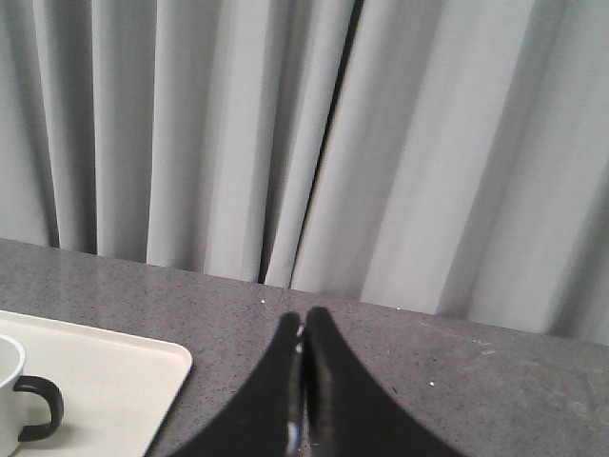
The surface at (x=236, y=301) is at a depth of 0.695 m.
The Euclidean distance from the surface at (x=236, y=301) to the surface at (x=347, y=417) measures 0.641 m.
The distance between the camera and the surface at (x=347, y=417) comes out to 0.069 m.
Measured in 3D, the distance from the surface at (x=73, y=168) to the surface at (x=373, y=305) is 0.518 m.
From the viewpoint of this photo, the surface at (x=81, y=351) is 0.550 m away.
The surface at (x=73, y=168) sits 0.740 m from the camera.
The estimated depth of the surface at (x=373, y=305) from the camera is 0.741 m.
The distance between the lens and the surface at (x=48, y=143) is 0.750 m.
